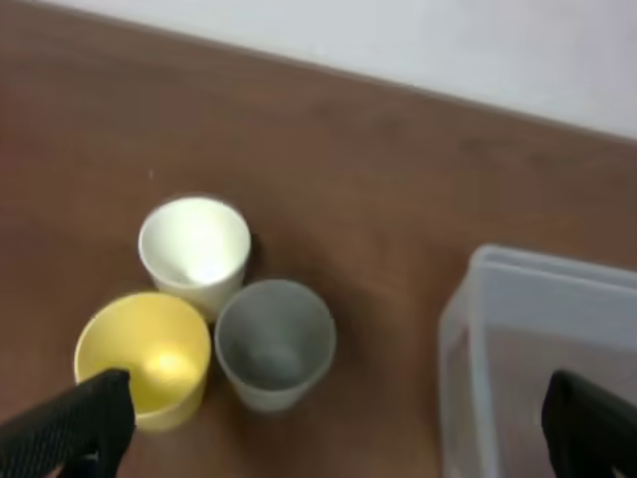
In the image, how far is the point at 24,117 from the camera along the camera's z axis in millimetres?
465

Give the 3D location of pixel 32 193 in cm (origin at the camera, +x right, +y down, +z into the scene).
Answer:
(-26.8, -4.3, 41.0)

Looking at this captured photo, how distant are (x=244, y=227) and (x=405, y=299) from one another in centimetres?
17.1

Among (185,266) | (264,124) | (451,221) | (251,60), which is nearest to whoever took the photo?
(185,266)

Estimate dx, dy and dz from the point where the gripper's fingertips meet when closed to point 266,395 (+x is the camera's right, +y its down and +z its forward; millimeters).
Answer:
(-34, 63, 173)

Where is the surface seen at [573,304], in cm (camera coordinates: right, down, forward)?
(21.4, 5.5, 35.3)

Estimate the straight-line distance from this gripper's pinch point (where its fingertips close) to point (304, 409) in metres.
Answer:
0.254

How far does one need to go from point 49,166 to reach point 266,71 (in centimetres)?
28.5

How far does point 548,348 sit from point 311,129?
0.346m

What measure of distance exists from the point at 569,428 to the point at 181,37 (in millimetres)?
640

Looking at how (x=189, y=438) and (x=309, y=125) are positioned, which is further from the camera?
(x=309, y=125)

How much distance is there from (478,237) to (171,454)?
0.349 meters

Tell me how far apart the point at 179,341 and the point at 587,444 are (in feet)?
0.911

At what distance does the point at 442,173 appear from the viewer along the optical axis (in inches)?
19.90

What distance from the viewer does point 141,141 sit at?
46.8 cm

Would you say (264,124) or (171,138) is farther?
(264,124)

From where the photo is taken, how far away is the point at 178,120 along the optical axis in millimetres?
495

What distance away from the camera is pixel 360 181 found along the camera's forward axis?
47.9 cm

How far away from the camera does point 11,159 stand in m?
0.430

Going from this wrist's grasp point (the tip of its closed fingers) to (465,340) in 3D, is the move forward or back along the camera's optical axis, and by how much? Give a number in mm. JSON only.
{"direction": "forward", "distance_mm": 216}

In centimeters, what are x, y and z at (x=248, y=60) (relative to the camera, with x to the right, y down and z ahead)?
(-9.3, -24.0, 58.1)

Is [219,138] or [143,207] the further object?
[219,138]

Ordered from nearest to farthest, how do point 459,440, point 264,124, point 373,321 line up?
point 459,440 → point 373,321 → point 264,124

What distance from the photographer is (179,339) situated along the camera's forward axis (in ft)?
1.010

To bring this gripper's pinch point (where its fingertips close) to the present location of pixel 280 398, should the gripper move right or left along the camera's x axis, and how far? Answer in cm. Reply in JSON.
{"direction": "left", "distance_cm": 2.7}

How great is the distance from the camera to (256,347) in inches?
13.81

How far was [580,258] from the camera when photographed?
0.459 m
